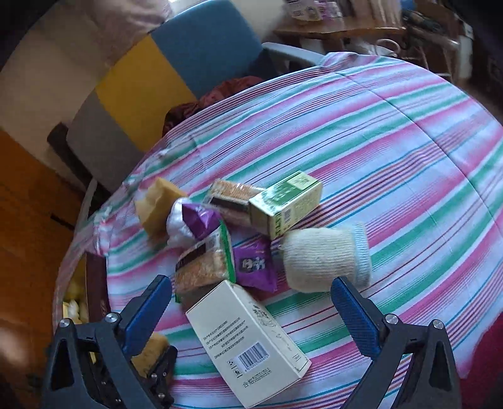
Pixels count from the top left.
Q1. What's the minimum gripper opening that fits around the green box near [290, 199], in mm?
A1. 41 mm.

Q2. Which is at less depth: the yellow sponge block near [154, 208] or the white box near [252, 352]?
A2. The white box.

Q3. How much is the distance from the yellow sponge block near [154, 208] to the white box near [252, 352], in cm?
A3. 22.2 cm.

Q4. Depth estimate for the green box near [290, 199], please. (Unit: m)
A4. 0.164 m.

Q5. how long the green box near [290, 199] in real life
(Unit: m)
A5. 0.078 m.

